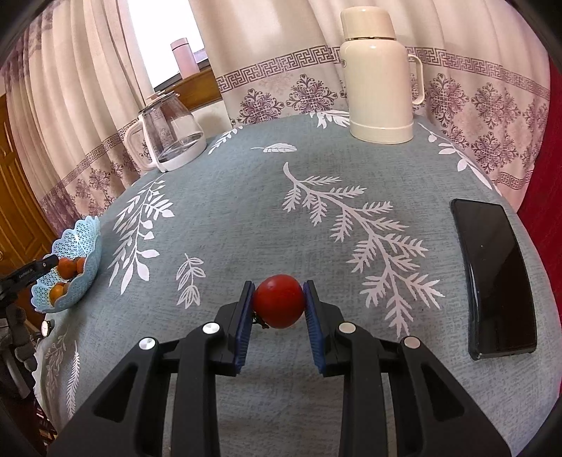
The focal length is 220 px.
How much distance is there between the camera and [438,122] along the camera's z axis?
40.4 cm

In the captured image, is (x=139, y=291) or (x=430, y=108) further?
(x=430, y=108)

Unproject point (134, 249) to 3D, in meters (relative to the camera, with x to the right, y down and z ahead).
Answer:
(-0.223, 0.026, 0.278)

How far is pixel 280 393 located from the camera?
0.110 meters

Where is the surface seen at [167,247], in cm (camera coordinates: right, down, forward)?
(-14.7, 2.1, 25.6)

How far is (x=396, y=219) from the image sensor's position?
0.625 feet

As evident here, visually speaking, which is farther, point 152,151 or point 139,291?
point 152,151

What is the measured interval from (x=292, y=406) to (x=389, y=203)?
0.206m

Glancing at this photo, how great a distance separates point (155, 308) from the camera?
18.6 cm

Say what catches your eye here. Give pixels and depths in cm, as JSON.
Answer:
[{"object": "desk", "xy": [246, 218], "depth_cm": 25.2}]

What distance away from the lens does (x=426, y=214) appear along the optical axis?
0.182m

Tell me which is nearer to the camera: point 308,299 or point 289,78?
point 308,299

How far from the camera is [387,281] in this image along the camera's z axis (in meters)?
0.149

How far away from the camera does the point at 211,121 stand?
64.1 cm

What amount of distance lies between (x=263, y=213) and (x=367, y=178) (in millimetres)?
136

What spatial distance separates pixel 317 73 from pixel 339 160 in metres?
0.339

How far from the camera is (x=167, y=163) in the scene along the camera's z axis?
0.475 meters

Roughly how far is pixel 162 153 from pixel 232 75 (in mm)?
284
